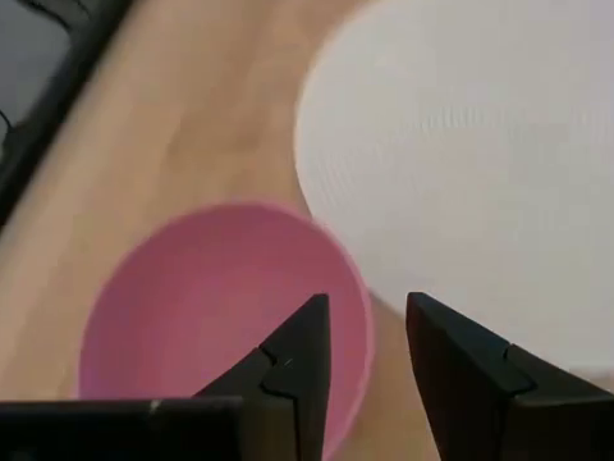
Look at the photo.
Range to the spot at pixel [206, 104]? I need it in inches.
14.1
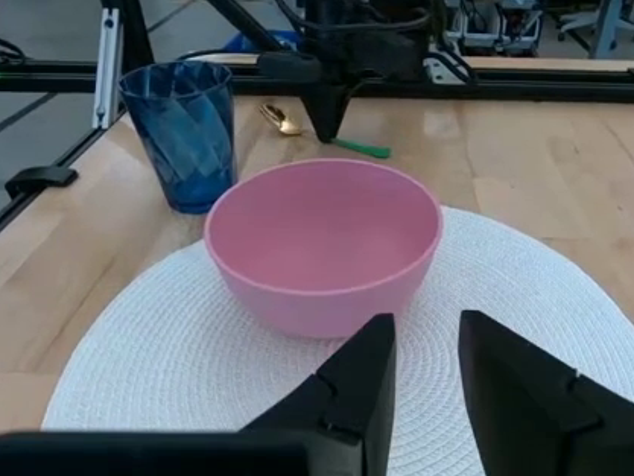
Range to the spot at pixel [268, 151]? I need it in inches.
21.8
